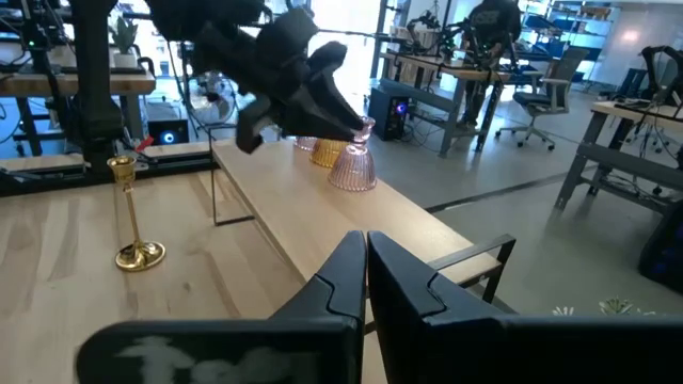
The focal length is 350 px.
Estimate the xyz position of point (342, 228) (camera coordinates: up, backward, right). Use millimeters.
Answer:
(-43, -386, 3)

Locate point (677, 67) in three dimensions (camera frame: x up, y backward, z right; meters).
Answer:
(0.807, -2.281, 2.238)

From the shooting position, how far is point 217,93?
3.51 meters

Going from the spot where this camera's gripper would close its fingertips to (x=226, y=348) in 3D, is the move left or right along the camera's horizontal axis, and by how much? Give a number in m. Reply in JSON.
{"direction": "left", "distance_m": 0.022}

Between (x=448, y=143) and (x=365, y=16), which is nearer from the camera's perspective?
(x=448, y=143)

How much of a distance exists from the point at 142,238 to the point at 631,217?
3.39m

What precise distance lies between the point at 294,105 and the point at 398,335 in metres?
0.31

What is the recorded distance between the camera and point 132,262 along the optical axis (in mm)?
497

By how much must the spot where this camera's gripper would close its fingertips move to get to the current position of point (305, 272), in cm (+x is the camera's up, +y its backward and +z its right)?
(-5.7, -20.6, -4.1)

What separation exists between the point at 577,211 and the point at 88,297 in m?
3.15

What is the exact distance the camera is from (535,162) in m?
3.62

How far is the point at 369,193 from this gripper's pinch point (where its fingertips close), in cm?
36.2

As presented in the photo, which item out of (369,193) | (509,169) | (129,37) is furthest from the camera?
(509,169)

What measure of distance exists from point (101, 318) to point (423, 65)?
3459mm

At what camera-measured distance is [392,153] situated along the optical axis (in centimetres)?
343.5

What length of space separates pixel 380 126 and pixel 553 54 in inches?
111.66

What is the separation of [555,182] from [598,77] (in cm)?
257.5

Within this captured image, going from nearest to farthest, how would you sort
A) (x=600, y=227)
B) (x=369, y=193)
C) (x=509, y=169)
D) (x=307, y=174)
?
(x=369, y=193) < (x=307, y=174) < (x=600, y=227) < (x=509, y=169)

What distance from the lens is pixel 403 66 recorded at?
383.7cm

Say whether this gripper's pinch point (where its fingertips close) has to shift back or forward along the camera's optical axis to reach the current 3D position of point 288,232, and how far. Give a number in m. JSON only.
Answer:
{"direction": "forward", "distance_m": 0.259}

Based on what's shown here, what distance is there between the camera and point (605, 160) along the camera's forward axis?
7.773 ft

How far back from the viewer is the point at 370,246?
0.09 m

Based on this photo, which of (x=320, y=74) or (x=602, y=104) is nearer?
(x=320, y=74)

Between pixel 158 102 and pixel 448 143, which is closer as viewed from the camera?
pixel 158 102

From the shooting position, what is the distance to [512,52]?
329.7 cm

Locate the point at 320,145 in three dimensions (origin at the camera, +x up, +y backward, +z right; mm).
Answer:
(68, -539, -29)

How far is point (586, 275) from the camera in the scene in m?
2.00
